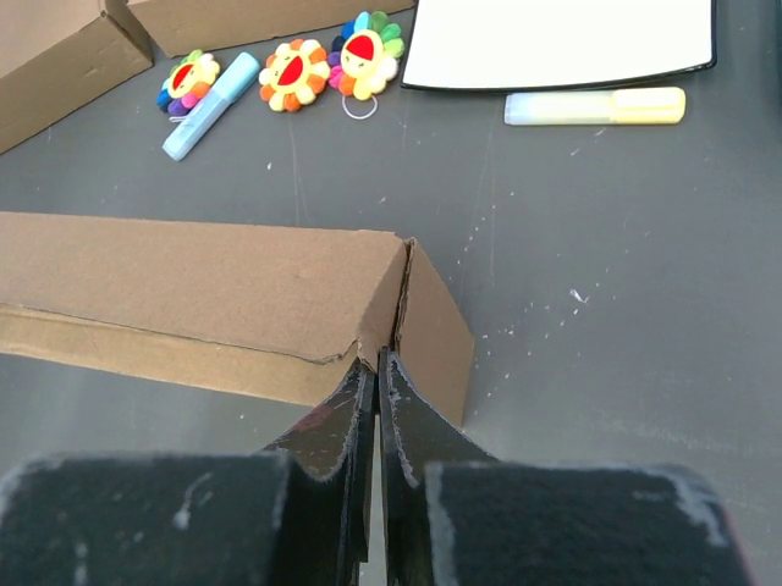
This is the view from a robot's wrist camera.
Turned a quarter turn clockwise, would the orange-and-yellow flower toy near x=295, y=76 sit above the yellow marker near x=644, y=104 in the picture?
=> Yes
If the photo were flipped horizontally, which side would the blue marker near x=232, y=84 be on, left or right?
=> Right
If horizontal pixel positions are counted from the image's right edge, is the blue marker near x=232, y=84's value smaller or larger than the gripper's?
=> Larger
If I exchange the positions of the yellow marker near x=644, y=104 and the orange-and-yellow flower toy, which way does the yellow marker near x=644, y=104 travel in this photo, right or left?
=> Left
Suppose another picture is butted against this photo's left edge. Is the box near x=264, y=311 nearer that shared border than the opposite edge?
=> Yes
